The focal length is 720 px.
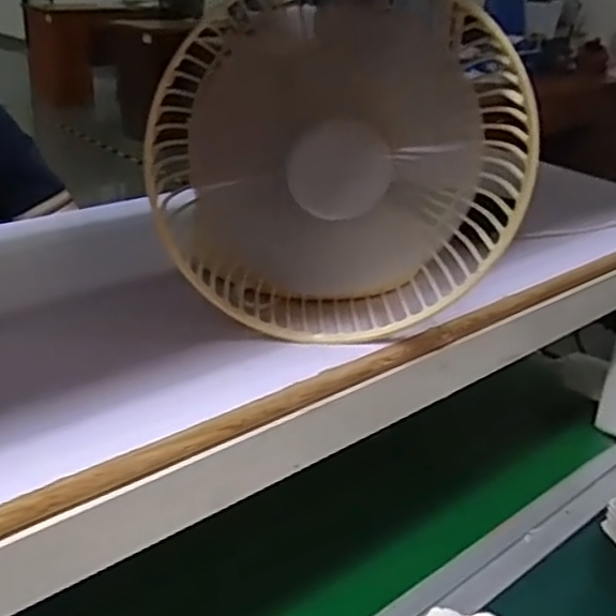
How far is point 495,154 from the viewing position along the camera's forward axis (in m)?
0.395

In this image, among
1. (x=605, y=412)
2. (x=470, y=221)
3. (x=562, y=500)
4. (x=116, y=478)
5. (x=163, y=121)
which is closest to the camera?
(x=116, y=478)

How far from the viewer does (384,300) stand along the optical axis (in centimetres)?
43.7

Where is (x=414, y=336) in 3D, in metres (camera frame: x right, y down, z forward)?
(0.063, 0.017, 0.428)

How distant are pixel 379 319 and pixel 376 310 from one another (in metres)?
0.010

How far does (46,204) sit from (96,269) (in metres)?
0.563

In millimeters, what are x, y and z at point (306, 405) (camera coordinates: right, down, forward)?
(-1, 51, 376)

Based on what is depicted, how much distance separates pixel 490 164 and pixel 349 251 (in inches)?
3.81

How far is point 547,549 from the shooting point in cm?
59.5

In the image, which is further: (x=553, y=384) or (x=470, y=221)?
(x=553, y=384)

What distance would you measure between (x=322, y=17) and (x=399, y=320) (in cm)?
17.0

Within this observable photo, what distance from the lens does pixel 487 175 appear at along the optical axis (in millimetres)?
395

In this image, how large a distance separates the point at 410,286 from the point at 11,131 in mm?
716

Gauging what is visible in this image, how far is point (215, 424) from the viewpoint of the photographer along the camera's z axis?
340mm

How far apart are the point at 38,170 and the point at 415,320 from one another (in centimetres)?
72.4

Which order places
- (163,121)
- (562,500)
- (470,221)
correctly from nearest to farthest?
(163,121), (470,221), (562,500)

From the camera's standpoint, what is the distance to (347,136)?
14.51 inches

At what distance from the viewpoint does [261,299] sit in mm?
436

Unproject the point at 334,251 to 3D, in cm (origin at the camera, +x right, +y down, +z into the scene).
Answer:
(1.6, -3.5, 44.0)

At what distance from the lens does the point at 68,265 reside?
0.461m

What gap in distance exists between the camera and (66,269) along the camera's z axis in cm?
45.9

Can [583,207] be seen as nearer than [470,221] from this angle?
No

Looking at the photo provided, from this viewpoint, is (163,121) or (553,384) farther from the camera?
(553,384)
